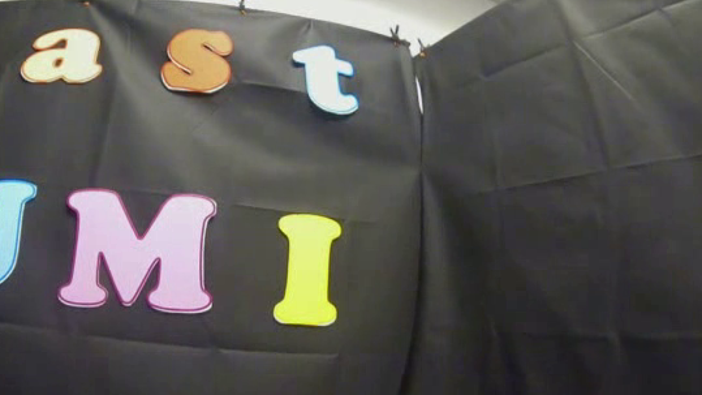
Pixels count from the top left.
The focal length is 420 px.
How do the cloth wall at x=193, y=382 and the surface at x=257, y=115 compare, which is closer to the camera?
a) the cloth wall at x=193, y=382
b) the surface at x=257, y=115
a
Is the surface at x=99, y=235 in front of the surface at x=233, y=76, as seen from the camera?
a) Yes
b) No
a
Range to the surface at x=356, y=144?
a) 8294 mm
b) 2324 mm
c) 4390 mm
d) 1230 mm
d
